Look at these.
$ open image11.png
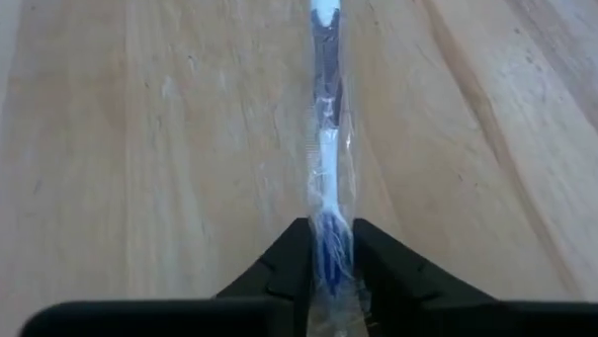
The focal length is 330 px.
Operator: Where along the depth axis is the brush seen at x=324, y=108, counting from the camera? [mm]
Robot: Approx. 126 mm.
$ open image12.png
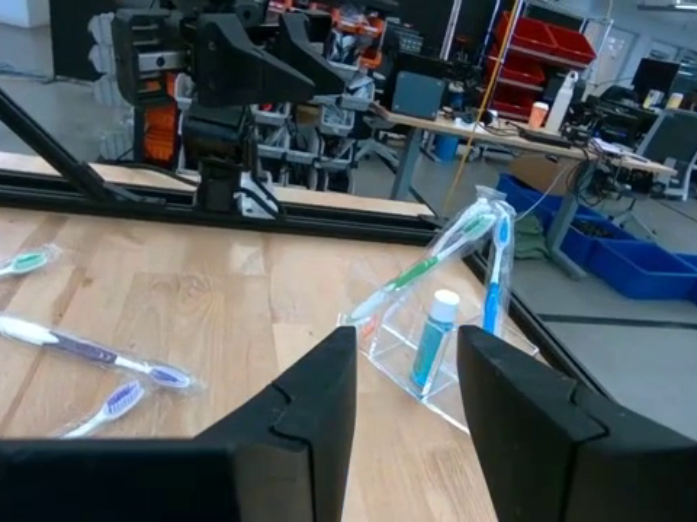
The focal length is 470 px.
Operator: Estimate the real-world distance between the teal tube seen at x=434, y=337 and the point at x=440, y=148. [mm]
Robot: Approx. 4026 mm.
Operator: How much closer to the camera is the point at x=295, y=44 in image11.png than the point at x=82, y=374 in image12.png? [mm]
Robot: 225 mm.
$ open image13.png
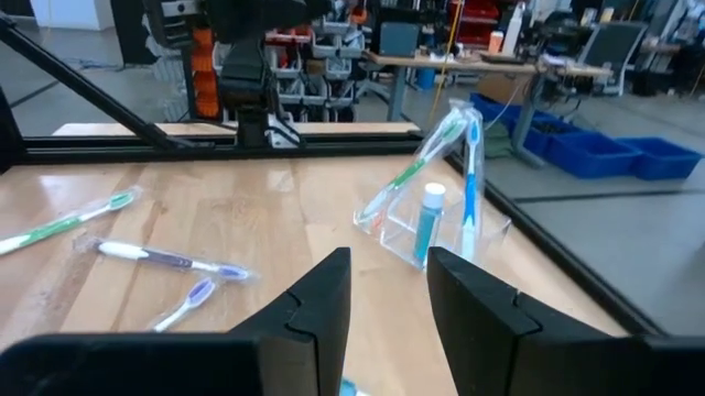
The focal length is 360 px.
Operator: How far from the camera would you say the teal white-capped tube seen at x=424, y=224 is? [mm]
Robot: Approx. 402 mm.
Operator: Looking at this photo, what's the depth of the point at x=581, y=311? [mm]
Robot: Approx. 381 mm.
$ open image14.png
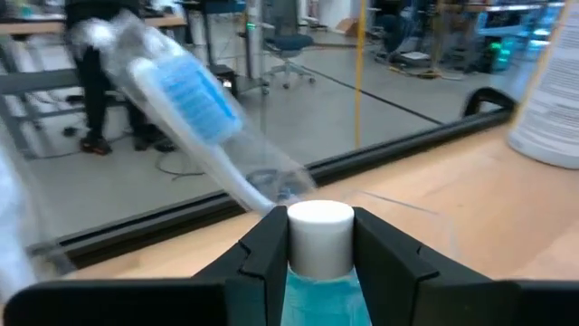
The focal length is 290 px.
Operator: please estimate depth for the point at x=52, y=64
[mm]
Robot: Approx. 2378 mm.
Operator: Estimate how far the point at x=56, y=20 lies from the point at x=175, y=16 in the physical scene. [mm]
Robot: Approx. 709 mm.
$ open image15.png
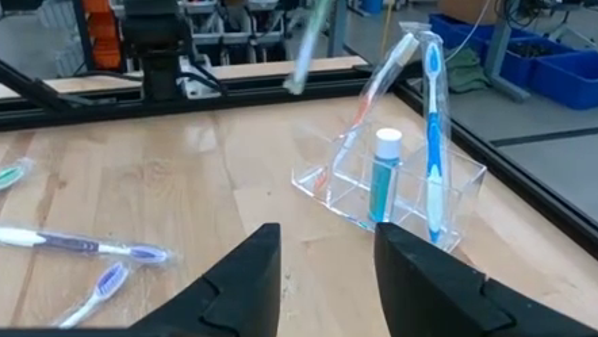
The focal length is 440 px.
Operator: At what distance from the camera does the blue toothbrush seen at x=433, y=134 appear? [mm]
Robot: Approx. 407 mm.
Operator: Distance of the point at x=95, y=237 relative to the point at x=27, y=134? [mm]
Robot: Approx. 258 mm.
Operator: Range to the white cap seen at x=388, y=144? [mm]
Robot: Approx. 385 mm.
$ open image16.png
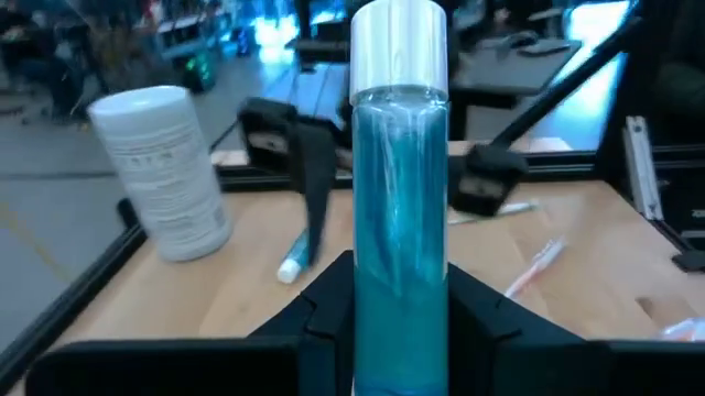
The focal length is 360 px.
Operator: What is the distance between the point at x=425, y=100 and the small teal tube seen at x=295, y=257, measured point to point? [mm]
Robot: Approx. 385 mm.
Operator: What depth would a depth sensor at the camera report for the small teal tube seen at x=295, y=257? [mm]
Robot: Approx. 442 mm.
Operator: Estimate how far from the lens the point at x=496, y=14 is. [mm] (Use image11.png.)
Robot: Approx. 155 mm.
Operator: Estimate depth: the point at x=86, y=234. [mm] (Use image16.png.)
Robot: Approx. 2043 mm.
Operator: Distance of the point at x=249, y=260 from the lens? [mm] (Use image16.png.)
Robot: Approx. 477 mm.
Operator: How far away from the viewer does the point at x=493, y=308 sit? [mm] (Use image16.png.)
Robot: Approx. 69 mm.
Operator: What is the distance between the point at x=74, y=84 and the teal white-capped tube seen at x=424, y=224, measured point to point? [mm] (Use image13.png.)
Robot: Approx. 524 mm.
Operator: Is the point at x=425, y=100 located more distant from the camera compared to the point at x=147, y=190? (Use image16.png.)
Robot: No.
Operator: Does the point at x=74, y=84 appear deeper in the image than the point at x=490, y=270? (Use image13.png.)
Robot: Yes.
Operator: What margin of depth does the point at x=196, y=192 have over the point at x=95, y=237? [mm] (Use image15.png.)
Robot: Approx. 67 mm.
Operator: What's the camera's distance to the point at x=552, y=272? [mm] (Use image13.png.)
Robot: Approx. 436 mm.
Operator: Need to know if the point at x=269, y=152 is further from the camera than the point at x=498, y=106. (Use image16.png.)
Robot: No.
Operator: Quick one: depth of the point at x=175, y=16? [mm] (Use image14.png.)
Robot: Approx. 2120 mm.
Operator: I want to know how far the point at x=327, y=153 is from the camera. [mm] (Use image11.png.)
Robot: Approx. 115 mm.
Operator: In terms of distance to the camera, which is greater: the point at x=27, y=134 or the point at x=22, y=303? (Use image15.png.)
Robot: The point at x=27, y=134.
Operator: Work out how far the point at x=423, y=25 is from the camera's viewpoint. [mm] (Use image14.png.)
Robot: Approx. 4051 mm.
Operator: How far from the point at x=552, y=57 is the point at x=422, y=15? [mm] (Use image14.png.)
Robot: Approx. 4406 mm.
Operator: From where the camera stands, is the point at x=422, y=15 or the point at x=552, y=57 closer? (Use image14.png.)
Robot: The point at x=552, y=57.
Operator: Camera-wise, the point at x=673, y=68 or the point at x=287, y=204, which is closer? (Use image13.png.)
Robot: The point at x=287, y=204.
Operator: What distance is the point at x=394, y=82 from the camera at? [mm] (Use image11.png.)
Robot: Approx. 135 mm.
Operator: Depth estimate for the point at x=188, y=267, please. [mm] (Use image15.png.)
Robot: Approx. 375 mm.
